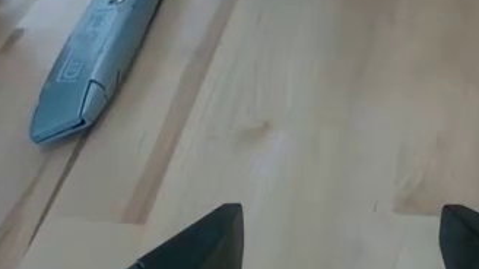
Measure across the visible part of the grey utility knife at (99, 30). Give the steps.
Actual span ≈ 3.1 cm
Edge pixels: (79, 20), (136, 50)
Apparent span = √((136 - 79)² + (50 - 20)²) = 64 px
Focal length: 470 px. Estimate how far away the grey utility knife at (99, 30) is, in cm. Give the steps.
Distance from the camera = focal length · actual span / apparent span = 470 · 3.1 / 64 = 22.8 cm
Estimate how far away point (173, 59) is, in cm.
22.4
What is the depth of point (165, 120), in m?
0.201
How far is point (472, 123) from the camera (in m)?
0.171
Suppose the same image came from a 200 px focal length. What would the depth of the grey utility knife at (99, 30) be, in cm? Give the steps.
Distance from the camera = focal length · actual span / apparent span = 200 · 3.1 / 64 = 9.7 cm
